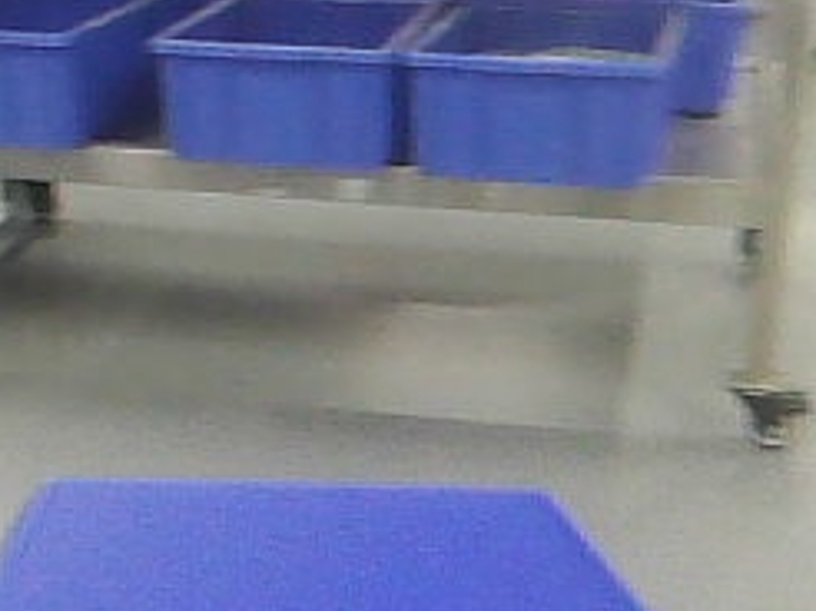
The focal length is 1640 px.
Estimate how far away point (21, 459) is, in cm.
238.9
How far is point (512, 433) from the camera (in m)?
2.40
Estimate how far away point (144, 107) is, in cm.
252.2
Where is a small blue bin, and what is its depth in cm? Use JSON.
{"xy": [545, 94], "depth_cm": 212.3}
